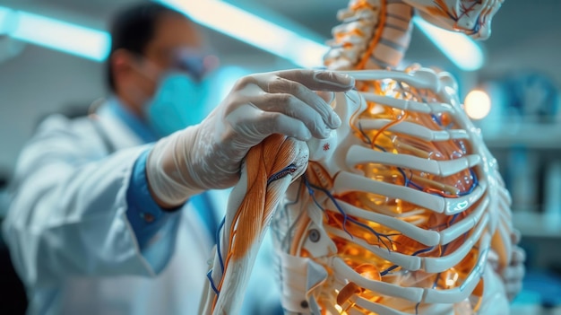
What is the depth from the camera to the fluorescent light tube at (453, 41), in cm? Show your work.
Edge pixels: (417, 15), (477, 69)
Real span across the view ≈ 43.3 cm
Span in pixels = sqrt((477 - 417)^2 + (69 - 15)^2) = 81 px
Focal length ≈ 510 px
Distance = focal length * real span / span in pixels = 510 * 43.3 / 81 = 272.6 cm
